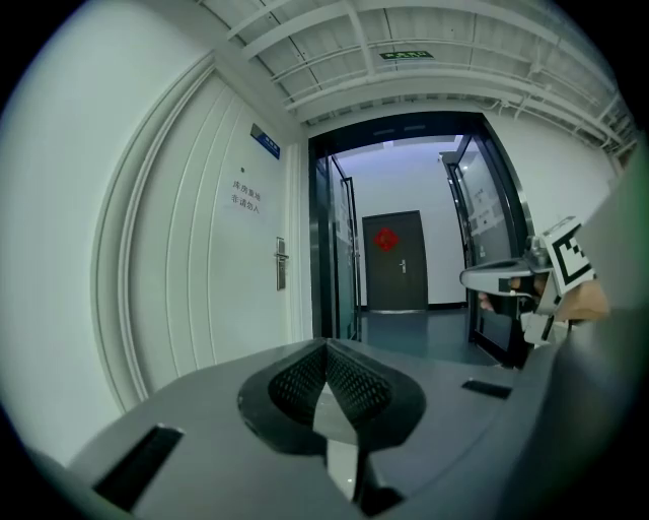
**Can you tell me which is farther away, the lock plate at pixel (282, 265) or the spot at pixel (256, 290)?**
lock plate at pixel (282, 265)

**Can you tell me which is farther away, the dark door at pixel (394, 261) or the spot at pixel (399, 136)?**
dark door at pixel (394, 261)

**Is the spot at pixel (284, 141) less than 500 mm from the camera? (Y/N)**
N

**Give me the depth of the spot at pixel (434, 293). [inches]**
120.5

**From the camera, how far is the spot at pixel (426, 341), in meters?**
1.792

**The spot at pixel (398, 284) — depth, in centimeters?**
335.9

